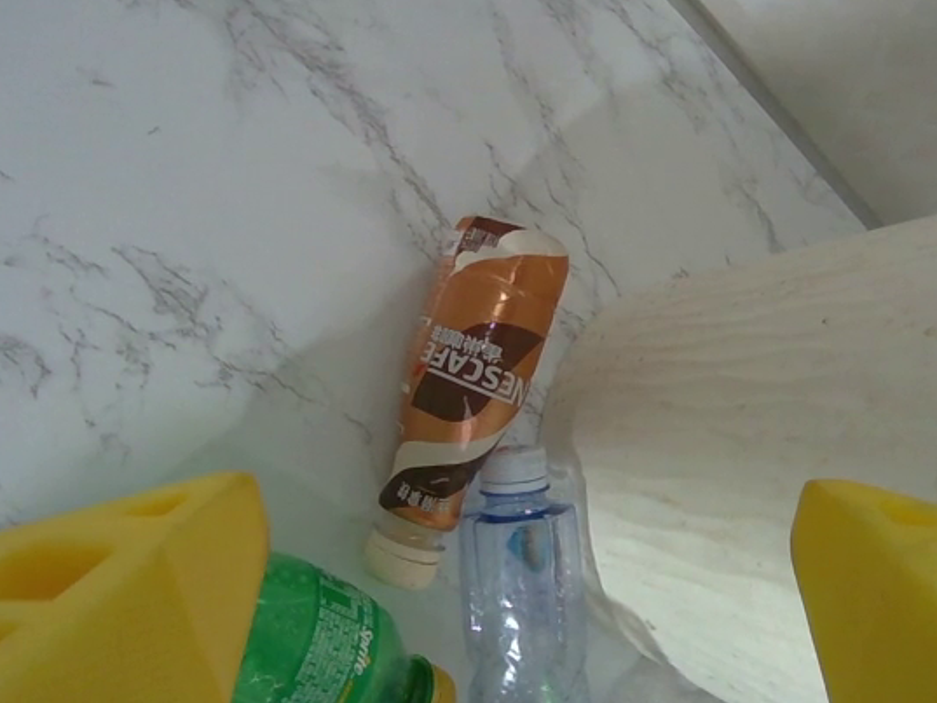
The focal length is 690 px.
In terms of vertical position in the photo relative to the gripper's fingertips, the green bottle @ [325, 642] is further down.
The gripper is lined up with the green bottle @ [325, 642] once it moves 3 inches left and 6 inches down.
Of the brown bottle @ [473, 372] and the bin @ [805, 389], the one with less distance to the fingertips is the bin.
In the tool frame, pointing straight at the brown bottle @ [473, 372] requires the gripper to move down.
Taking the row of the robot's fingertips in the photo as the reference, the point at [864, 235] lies above it.
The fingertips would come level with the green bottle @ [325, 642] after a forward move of 3 inches.
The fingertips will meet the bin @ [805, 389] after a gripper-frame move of 4 inches right, 3 inches down and 5 inches forward.
